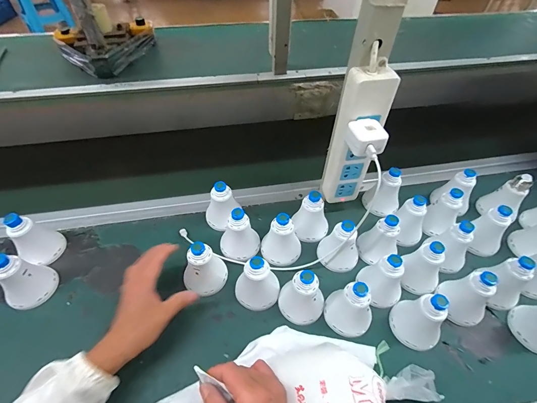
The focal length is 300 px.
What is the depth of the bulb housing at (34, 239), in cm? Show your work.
Endpoints: (2, 219), (65, 249)
True size ≈ 10.5 cm
Apparent size = √((65 − 2)² + (249 − 219)²) = 70 px
Distance from the camera = focal length × true size / apparent size = 300 × 10.5 / 70 = 45.0 cm
